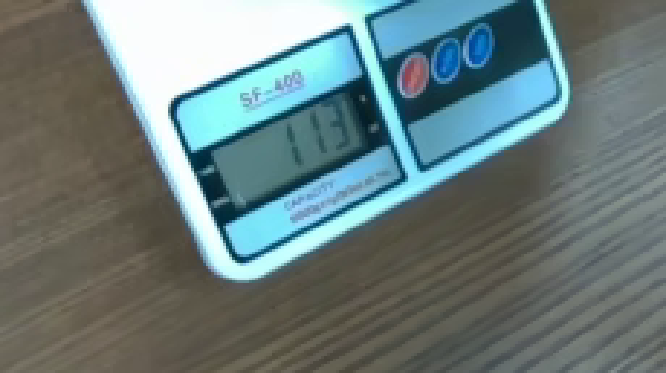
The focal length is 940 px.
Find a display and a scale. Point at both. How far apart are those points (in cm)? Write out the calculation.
Display: pixel (311, 140), depth ≈ 30.1 cm
Scale: pixel (337, 85), depth ≈ 30.3 cm
Gap across the image ≈ 2.0 cm
Depth gap = 30.3 - 30.1 = 0.2 cm
Total distance = sqrt(gap across the image^2 + depth gap^2) = sqrt(2.0^2 + 0.2^2) = 2.0 cm
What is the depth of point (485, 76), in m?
0.329
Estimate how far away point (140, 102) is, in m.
0.275
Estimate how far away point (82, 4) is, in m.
0.289
